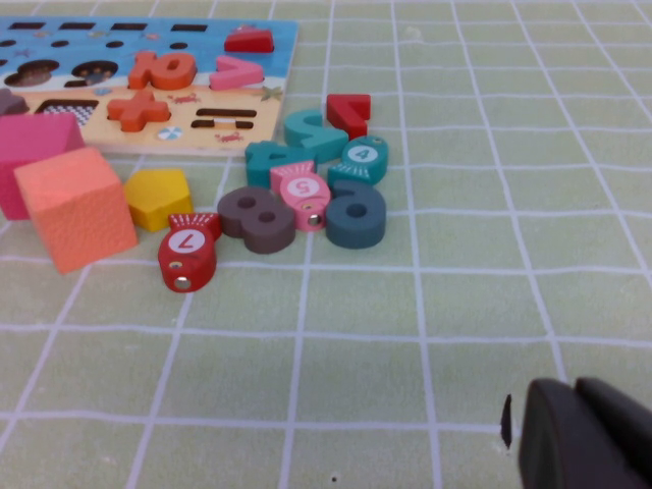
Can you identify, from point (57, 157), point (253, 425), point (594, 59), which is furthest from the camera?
point (594, 59)

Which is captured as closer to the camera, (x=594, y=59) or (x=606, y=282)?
(x=606, y=282)

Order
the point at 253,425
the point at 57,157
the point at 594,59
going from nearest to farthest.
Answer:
the point at 253,425 < the point at 57,157 < the point at 594,59

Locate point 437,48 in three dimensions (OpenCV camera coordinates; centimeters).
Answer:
(9.1, -15.4, 46.8)

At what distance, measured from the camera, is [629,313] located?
0.916 ft

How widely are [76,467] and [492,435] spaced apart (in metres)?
0.15

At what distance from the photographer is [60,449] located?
0.734ft

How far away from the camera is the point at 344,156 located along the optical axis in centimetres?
34.1

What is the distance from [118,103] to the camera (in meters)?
0.37

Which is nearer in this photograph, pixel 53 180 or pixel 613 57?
pixel 53 180

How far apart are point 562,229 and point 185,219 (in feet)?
0.62

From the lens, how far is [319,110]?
39.6 centimetres

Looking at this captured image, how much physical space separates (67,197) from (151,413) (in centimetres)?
9.8

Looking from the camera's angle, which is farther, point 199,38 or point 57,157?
point 199,38

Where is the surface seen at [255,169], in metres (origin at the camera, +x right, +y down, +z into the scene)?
(-0.033, -0.044, 0.329)

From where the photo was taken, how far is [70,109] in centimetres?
38.4

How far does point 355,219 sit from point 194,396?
0.376ft

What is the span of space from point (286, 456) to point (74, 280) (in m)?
0.13

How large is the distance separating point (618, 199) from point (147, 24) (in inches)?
14.07

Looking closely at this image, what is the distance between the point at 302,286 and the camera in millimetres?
284

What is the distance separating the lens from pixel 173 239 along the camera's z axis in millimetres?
282

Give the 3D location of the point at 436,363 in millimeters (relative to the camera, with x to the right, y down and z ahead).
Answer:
(49, 46, 255)

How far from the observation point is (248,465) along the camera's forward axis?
0.22 metres
